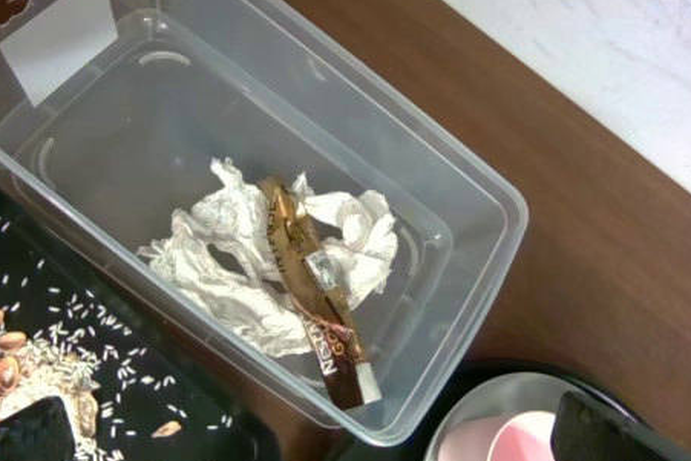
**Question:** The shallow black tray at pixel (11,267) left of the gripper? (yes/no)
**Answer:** yes

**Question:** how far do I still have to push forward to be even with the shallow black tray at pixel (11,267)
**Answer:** 0.217 metres

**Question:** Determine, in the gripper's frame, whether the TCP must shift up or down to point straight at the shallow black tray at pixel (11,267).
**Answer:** down

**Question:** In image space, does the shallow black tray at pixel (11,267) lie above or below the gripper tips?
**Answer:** above

